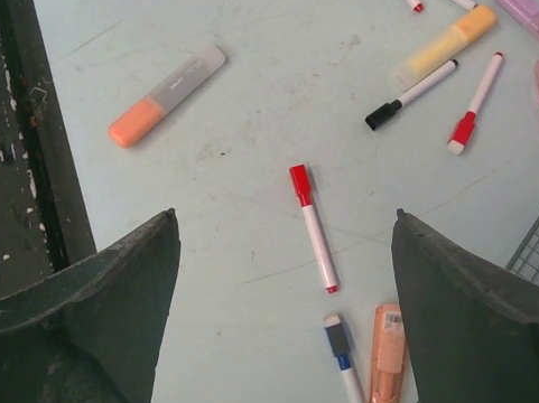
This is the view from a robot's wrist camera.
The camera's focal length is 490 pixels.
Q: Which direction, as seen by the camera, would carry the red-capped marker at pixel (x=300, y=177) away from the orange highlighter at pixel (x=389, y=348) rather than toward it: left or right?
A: left
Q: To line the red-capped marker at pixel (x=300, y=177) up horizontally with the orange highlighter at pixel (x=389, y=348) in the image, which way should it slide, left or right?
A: right
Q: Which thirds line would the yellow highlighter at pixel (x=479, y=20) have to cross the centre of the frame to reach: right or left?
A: left
